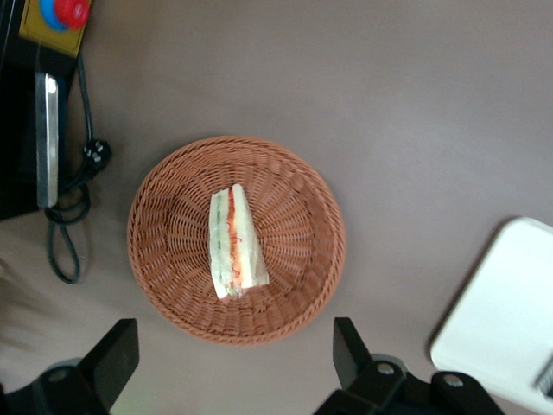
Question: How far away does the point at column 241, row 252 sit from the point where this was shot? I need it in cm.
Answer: 40.0

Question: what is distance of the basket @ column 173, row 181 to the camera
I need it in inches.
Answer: 17.9

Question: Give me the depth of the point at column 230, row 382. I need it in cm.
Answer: 55.5

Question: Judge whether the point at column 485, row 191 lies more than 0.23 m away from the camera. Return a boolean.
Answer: true

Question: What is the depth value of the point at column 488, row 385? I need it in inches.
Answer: 21.0

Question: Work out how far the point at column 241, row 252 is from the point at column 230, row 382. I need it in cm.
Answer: 28.5

